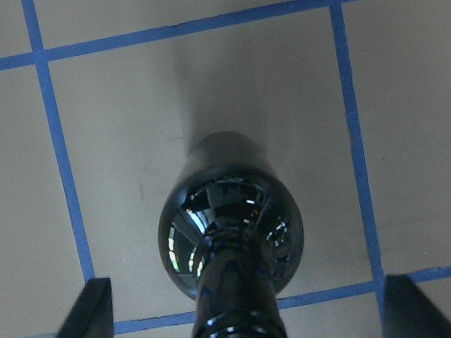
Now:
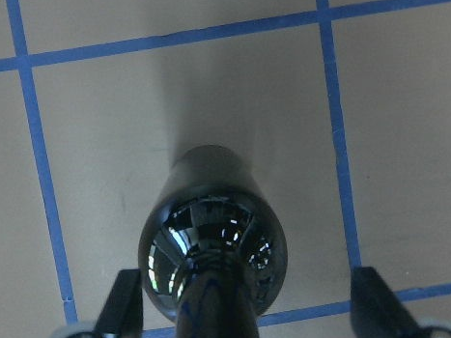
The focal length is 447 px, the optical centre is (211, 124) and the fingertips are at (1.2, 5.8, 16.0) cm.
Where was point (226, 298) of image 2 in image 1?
[245, 274]
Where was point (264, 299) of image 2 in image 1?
[281, 277]
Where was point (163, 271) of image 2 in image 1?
[183, 251]
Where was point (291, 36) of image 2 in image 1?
[301, 20]
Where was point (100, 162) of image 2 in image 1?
[118, 153]
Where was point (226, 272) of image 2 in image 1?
[244, 250]
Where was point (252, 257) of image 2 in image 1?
[269, 234]
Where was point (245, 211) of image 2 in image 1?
[261, 191]
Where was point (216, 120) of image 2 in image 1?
[230, 107]
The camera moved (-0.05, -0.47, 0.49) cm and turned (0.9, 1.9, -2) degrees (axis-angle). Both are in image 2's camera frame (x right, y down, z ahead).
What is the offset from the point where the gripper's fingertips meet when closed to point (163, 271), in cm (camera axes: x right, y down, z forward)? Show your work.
Same point in image 1: (183, 251)
Lens distortion: small, but there's too little parallax to triangulate reliably
Depth by eye ≈ 19.4 cm
Right of the camera = (x - centre x) × depth / focal length = (163 - 211) × 19.4 / 447 = -2.1 cm
Down from the camera = (y - centre y) × depth / focal length = (271 - 124) × 19.4 / 447 = 6.4 cm
From the fingertips = (right, down, depth) - fingertips = (-2.1, 6.4, 19.4) - (1.2, 5.8, 16.0) = (-3.3, 0.6, 3.4) cm
Between the fingers? no
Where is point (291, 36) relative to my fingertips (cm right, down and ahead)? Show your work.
Same point in image 1: (301, 20)
Lens distortion: small
With the camera's turn undone = (301, 20) rotated by (-0.9, -1.9, 2) degrees = (289, 31)
Disparity in y = 31 - 36 = -5 px, too small to triangulate
Depth by eye ≈ 35.4 cm
Right of the camera = (x - centre x) × depth / focal length = (291 - 211) × 35.4 / 447 = 6.3 cm
Down from the camera = (y - centre y) × depth / focal length = (36 - 124) × 35.4 / 447 = -7.0 cm
From the fingertips = (right, down, depth) - fingertips = (6.3, -7.0, 35.4) - (1.2, 5.8, 16.0) = (5.1, -12.8, 19.4) cm
Between the fingers? no
